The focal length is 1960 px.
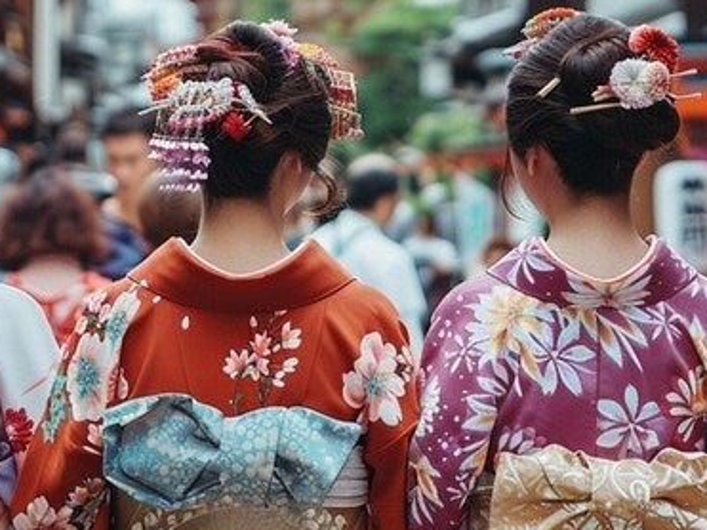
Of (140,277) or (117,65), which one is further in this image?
(117,65)

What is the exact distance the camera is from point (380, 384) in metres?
3.78

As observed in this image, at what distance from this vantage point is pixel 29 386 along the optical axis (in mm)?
4002

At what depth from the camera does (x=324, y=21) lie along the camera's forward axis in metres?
40.9

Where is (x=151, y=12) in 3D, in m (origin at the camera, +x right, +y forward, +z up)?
(-8.13, 78.51, 10.16)

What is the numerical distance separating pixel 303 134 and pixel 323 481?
0.68m

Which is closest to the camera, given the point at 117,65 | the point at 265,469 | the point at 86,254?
the point at 265,469

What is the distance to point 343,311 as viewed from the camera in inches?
149

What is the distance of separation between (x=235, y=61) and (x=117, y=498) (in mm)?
885

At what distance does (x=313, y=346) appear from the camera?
3.76 meters

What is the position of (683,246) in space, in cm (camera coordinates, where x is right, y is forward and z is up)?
(255, 1529, 14)

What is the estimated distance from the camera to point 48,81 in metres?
38.4

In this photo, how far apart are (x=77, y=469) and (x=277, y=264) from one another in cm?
56

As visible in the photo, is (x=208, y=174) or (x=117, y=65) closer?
(x=208, y=174)

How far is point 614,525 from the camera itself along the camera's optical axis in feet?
12.2

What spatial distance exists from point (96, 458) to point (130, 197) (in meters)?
5.07

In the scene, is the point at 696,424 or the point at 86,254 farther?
the point at 86,254

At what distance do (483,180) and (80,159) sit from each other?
21.5m

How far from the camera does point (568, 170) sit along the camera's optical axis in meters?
3.86

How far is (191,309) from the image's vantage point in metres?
3.79

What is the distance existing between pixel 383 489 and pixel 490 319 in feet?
1.27

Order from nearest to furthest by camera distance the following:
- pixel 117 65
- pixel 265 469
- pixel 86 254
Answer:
1. pixel 265 469
2. pixel 86 254
3. pixel 117 65

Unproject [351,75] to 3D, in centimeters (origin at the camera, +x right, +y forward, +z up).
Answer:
(0, 391, 38)
